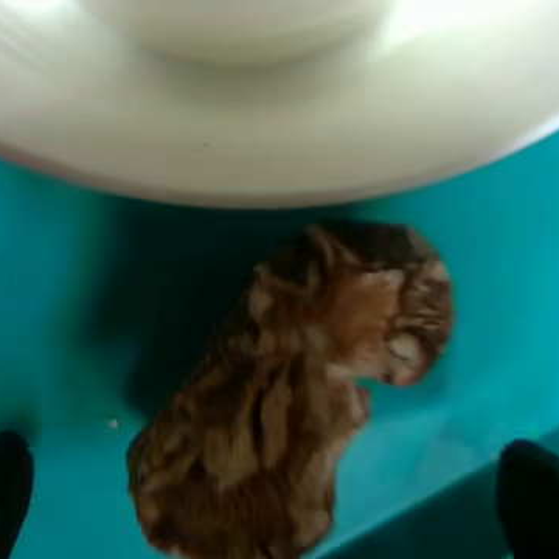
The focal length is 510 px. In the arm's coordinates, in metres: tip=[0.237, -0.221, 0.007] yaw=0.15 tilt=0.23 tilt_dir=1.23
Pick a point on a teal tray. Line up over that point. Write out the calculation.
Teal tray: pixel (11, 308)
Spot straight below the gripper: (262, 459)
Error right in the picture: about -0.046 m
Error up in the picture: about 0.027 m
Picture right, in the arm's axes = (cos(yaw), sin(yaw)) = (cos(0.15), sin(0.15)) = (0.989, 0.149)
Picture up, in the arm's axes = (-sin(yaw), cos(yaw)) = (-0.149, 0.989)
Move = error right * picture right + error up * picture up = -0.046 * (0.989, 0.149) + 0.027 * (-0.149, 0.989) = (-0.050, 0.020) m
Target = tip + move = (0.237, -0.221) + (-0.050, 0.020) = (0.187, -0.201) m
Length of the move = sqrt((-0.050)^2 + 0.020^2) = 0.054 m
Lined up already (within 0.02 m)? 0.054 >= 0.02, so no
